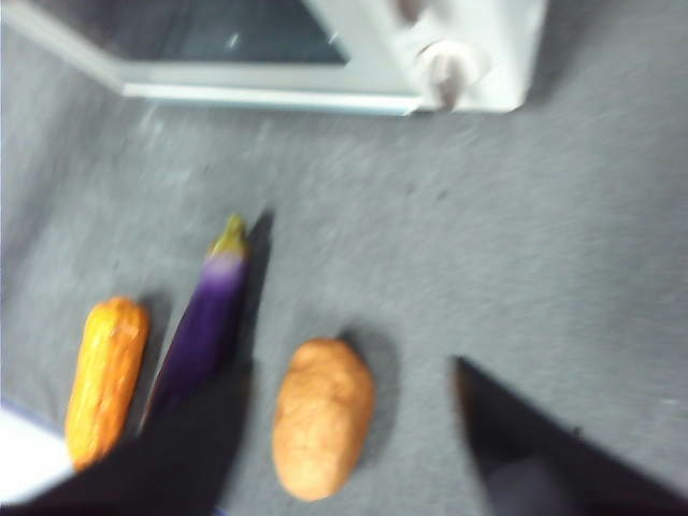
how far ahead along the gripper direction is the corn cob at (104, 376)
207 millimeters

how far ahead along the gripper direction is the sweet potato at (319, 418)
116 millimeters

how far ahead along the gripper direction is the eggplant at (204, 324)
202 millimeters

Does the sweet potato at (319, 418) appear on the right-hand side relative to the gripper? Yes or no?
No

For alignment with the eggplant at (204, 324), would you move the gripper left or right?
Left

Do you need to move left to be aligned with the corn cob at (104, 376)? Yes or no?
Yes

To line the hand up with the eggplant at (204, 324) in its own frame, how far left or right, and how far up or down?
Left by 106 millimeters, down by 99 millimeters

